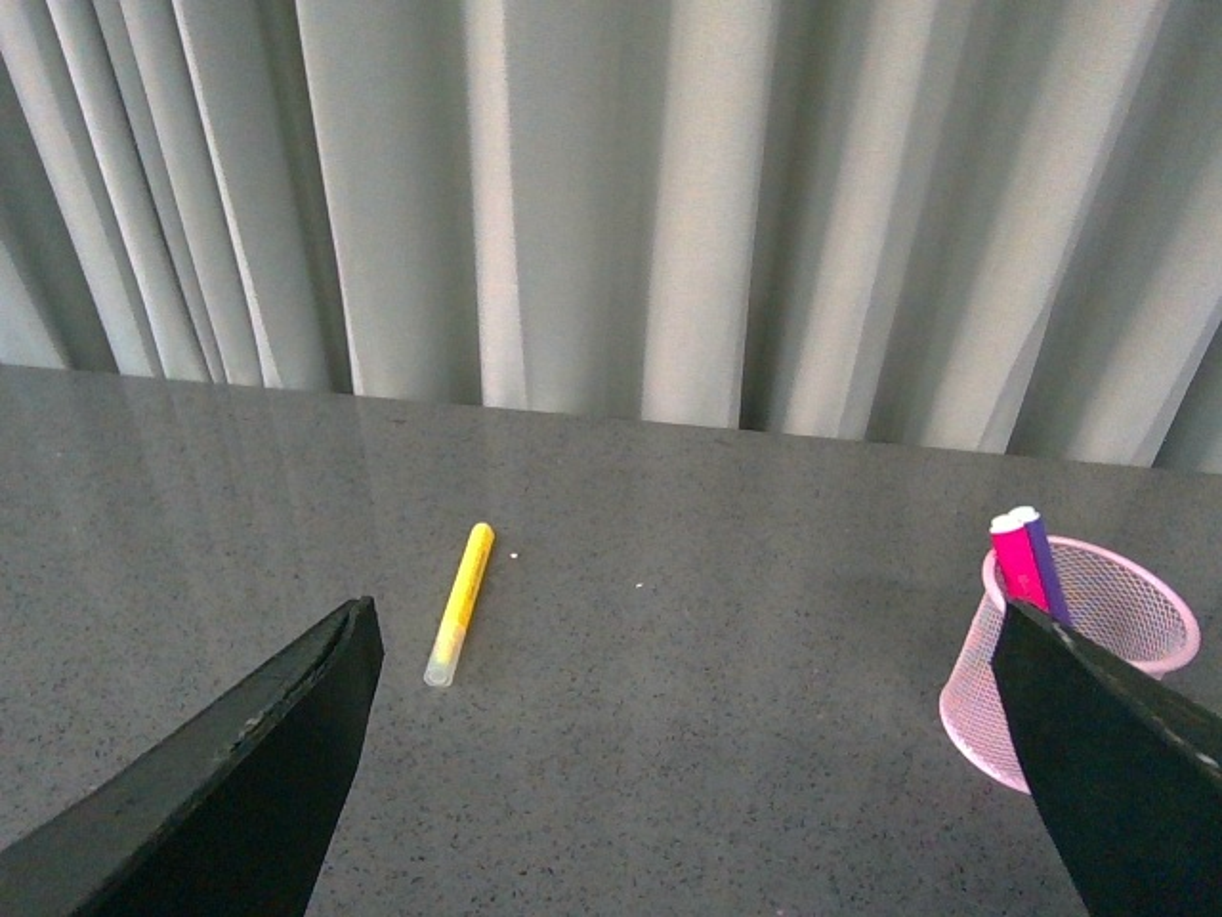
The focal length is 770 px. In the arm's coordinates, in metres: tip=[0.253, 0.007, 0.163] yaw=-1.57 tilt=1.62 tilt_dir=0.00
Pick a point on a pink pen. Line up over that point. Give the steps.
Pink pen: at (1016, 558)
Where the gripper would land: below the image
Error right in the image ≈ 0.174 m
Error up in the image ≈ 0.196 m
Image right, in the arm's axes = (cos(yaw), sin(yaw)) = (cos(-1.57), sin(-1.57)) = (0.001, -1.000)
Image up, in the arm's axes = (-sin(yaw), cos(yaw)) = (1.000, 0.001)
Move = error right × image right + error up × image up = 0.174 × (0.001, -1.000) + 0.196 × (1.000, 0.001) = (0.196, -0.174) m
New position = tip + move = (0.253, 0.007) + (0.196, -0.174) = (0.449, -0.167) m
Distance to move = √(0.196² + (-0.174)²) = 0.262 m
Lined up before moving (within 0.02 m)? 0.262 ≥ 0.02, so no
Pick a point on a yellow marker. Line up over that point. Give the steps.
Yellow marker: at (451, 631)
Where the gripper would land: below the image
Error right in the image ≈ -0.092 m
Error up in the image ≈ 0.264 m
Image right, in the arm's axes = (cos(yaw), sin(yaw)) = (cos(-1.57), sin(-1.57)) = (0.001, -1.000)
Image up, in the arm's axes = (-sin(yaw), cos(yaw)) = (1.000, 0.001)
Move = error right × image right + error up × image up = -0.092 × (0.001, -1.000) + 0.264 × (1.000, 0.001) = (0.264, 0.092) m
New position = tip + move = (0.253, 0.007) + (0.264, 0.092) = (0.517, 0.099) m
Distance to move = √(0.264² + 0.092²) = 0.280 m
Lined up before moving (within 0.02 m)? 0.280 ≥ 0.02, so no
